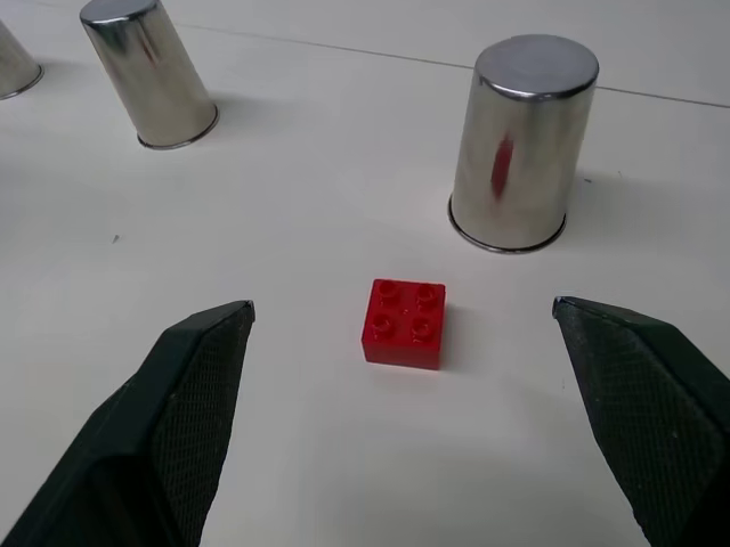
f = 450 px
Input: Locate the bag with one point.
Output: Not in this picture.
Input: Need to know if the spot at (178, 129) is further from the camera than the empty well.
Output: No empty well visible.
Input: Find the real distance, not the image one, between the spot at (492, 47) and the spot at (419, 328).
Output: 5 inches.
